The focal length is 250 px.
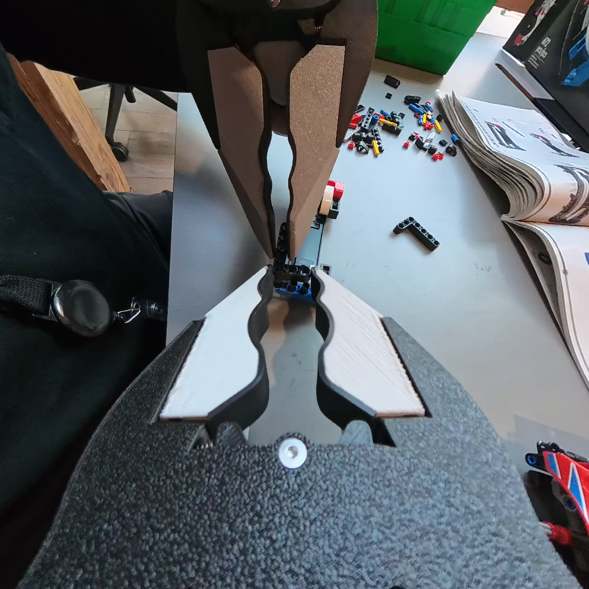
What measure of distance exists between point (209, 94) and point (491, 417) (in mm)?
260

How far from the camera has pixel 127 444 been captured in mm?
56

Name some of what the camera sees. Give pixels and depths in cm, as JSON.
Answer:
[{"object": "open instruction booklet", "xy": [510, 165], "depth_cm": 26.5}, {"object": "black L-shaped beam", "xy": [416, 233], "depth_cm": 23.6}, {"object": "grey table", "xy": [398, 286], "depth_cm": 20.8}]

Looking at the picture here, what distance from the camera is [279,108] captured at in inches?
5.91

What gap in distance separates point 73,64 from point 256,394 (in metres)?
0.328

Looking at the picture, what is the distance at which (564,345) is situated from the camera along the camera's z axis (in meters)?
0.210

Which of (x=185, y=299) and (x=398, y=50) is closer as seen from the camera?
(x=185, y=299)

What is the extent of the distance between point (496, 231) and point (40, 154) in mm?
379

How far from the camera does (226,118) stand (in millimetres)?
123

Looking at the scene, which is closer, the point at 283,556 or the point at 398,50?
the point at 283,556

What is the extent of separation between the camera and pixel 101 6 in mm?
180

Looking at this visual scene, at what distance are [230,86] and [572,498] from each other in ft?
0.859

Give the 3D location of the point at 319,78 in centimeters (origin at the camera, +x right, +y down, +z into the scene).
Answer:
(1.2, -10.2, 11.6)

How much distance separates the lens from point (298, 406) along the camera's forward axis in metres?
0.153

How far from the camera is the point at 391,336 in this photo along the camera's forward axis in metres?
0.087

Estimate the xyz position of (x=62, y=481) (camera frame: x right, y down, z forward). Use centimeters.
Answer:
(-12.2, 9.8, 13.0)

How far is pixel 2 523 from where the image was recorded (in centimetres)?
11.0

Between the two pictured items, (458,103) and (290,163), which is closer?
(290,163)
